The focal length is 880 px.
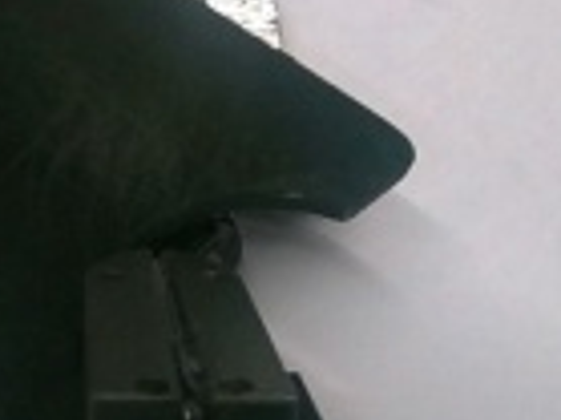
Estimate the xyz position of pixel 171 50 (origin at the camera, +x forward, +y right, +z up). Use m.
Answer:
(0.126, -0.016, 0.023)

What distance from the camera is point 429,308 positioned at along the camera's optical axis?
129 mm

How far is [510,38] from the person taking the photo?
0.16m

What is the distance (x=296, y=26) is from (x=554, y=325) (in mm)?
63

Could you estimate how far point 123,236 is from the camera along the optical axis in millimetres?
101

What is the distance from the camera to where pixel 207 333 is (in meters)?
0.08

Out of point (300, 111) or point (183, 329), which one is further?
point (300, 111)

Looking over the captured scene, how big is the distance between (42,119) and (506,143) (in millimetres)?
75

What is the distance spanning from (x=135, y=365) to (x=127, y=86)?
5.2cm

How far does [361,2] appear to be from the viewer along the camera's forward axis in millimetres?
163

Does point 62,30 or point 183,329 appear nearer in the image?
point 183,329

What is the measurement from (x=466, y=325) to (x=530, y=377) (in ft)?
0.03

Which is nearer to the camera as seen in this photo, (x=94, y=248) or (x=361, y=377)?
(x=94, y=248)

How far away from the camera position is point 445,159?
0.14 meters

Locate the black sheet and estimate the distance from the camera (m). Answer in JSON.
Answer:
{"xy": [34, 107], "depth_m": 0.113}

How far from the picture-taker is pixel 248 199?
0.10 metres

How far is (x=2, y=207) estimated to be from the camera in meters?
0.10

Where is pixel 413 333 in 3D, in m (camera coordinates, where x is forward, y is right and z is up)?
(0.126, 0.017, -0.017)
